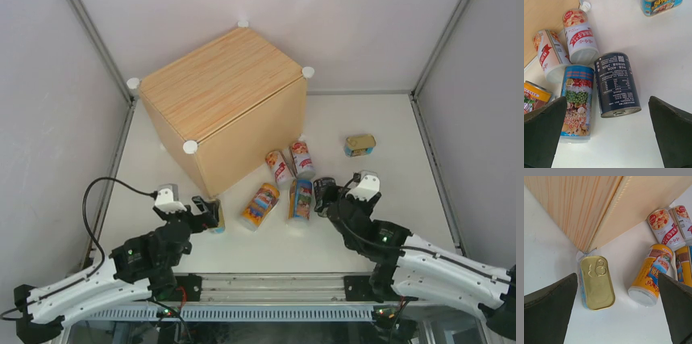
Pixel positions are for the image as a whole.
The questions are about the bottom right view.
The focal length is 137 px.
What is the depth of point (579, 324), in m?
0.26
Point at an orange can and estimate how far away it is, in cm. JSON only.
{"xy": [651, 274], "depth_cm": 29.3}
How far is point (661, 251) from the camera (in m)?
0.33
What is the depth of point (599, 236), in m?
0.24
